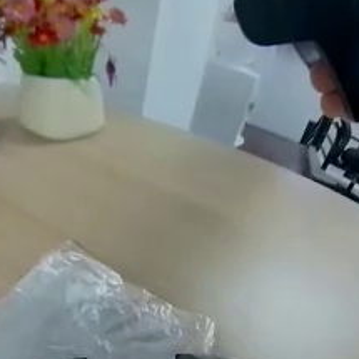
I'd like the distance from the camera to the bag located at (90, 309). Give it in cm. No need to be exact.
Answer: approx. 13 cm
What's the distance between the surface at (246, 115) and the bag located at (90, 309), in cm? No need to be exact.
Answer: approx. 146 cm
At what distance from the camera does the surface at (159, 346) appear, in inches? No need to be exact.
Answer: approx. 5 in
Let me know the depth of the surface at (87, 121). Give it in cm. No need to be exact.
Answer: approx. 33 cm
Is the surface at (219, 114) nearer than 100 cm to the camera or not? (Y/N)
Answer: N
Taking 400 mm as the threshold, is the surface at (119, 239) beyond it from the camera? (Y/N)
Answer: N
